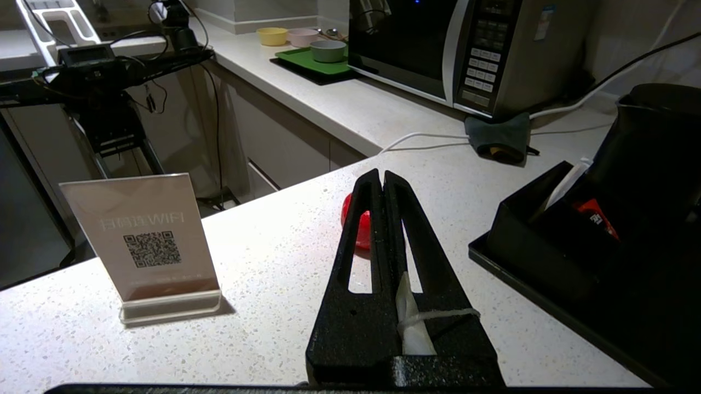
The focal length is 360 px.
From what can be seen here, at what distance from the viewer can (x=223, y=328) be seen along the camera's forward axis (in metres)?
0.37

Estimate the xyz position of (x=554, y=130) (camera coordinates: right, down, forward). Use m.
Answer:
(0.448, -0.149, 0.789)

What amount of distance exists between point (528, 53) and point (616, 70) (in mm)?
298

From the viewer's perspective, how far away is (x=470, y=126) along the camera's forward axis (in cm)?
72.8

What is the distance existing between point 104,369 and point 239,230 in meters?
0.21

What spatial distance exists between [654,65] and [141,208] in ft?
3.37

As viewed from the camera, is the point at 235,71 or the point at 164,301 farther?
the point at 235,71

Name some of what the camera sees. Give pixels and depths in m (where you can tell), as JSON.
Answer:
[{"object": "QR sign stand", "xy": [145, 240], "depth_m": 0.339}, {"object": "white tag", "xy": [412, 323]}]

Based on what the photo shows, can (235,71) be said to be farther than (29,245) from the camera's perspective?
No

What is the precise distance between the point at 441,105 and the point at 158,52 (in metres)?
1.08

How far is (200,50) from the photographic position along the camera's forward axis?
50.92 inches

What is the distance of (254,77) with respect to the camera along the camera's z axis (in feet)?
3.56

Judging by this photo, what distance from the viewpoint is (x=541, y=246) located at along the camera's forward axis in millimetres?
377

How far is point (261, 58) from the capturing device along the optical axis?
3.992ft

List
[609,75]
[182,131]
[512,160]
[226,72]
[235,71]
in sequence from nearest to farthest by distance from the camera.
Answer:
[512,160], [609,75], [235,71], [226,72], [182,131]

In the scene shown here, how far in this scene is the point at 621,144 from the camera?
1.482 feet

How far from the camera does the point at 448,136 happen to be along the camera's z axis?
69.9 cm

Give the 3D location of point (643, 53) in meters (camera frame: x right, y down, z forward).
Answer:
(0.641, -0.316, 0.786)
